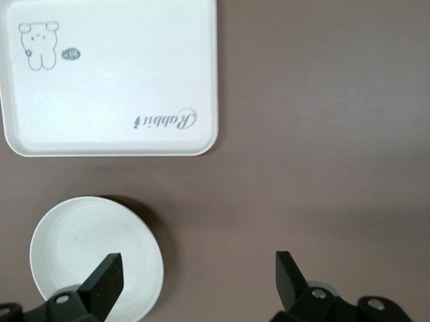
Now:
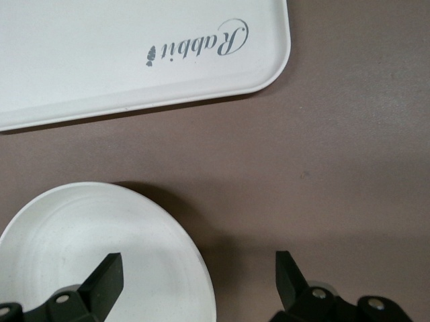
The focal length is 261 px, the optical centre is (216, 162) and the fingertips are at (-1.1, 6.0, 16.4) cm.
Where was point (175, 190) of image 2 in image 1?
[147, 204]
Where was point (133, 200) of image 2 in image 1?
[122, 209]
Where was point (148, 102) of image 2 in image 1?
[134, 153]
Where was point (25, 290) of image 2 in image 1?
[50, 254]
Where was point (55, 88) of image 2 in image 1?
[74, 133]
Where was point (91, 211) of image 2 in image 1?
[94, 211]
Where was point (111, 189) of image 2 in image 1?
[108, 201]
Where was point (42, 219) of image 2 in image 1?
[63, 213]
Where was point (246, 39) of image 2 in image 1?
[195, 121]
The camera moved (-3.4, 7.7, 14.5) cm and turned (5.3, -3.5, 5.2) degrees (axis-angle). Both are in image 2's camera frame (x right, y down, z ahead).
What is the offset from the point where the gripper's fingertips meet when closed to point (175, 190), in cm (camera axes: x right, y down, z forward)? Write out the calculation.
Same point in image 1: (147, 204)
Lens distortion: small
With the camera's turn undone = (147, 204) rotated by (-5.3, 3.5, -5.2) degrees = (168, 234)
Parallax in y = 234 - 190 = 44 px
Pixels from centre = 234 - 162 = 72 px
Depth = (focal length × move down - pixels from centre × move ahead) / parallax = (261 × 7.7 - 72 × 14.5) / 44 = (2009.7 - 1044) / 44 = 965.7 / 44 = 21.9 cm
Right of the camera = (x - centre x) × depth / focal length = (175 - 216) × 21.9 / 261 = -3.4 cm
Down from the camera = (y - centre y) × depth / focal length = (190 - 162) × 21.9 / 261 = 2.3 cm
Offset = (right, down, depth) - fingertips = (-3.4, 2.3, 21.9) - (-1.1, 6.0, 16.4) = (-2.3, -3.7, 5.5) cm
Between the fingers? no
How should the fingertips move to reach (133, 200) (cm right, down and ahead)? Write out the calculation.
Same point in image 1: (122, 209)
Lens distortion: small
With the camera's turn undone = (122, 209) rotated by (-5.3, 3.5, -5.2) degrees = (143, 241)
Parallax in y = 241 - 200 = 41 px
Pixels from centre = 241 - 162 = 79 px
Depth = (focal length × move down - pixels from centre × move ahead) / parallax = (261 × 7.7 - 79 × 14.5) / 41 = (2009.7 - 1145.5) / 41 = 864.2 / 41 = 21.1 cm
Right of the camera = (x - centre x) × depth / focal length = (133 - 216) × 21.1 / 261 = -6.7 cm
Down from the camera = (y - centre y) × depth / focal length = (200 - 162) × 21.1 / 261 = 3.1 cm
Offset = (right, down, depth) - fingertips = (-6.7, 3.1, 21.1) - (-1.1, 6.0, 16.4) = (-5.6, -2.9, 4.7) cm
Between the fingers? no
